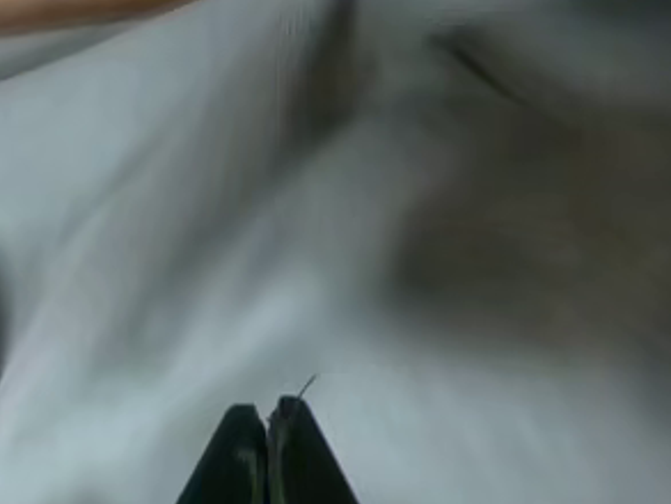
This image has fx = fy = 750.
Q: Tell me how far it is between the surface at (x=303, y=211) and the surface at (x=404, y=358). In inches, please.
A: 1.5 in
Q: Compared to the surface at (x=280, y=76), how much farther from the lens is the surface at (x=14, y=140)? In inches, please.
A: 1.0 in
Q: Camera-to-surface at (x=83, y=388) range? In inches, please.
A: 7.5 in
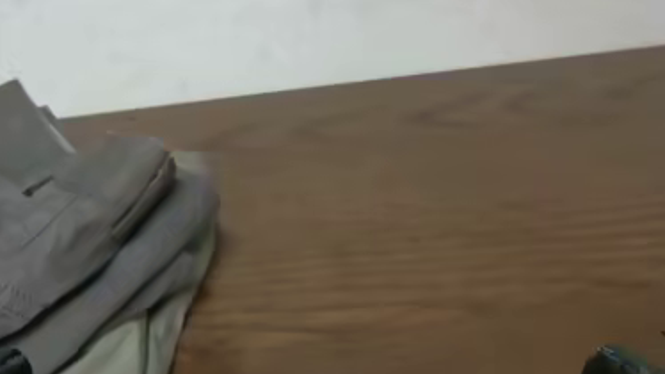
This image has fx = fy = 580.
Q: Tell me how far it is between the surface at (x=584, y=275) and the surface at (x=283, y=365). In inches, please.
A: 7.5 in
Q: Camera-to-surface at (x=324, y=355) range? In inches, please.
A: 12.4 in
